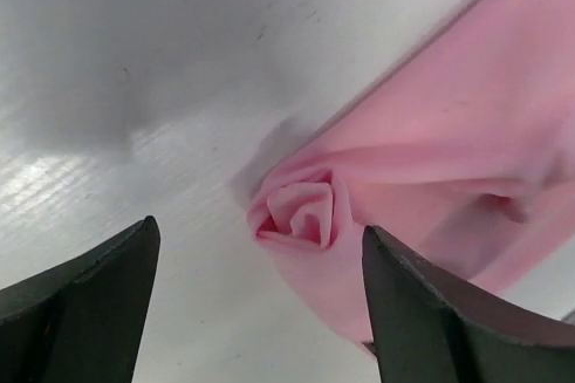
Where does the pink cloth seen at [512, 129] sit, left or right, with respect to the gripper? right
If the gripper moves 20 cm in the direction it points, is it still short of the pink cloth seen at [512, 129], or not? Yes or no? No
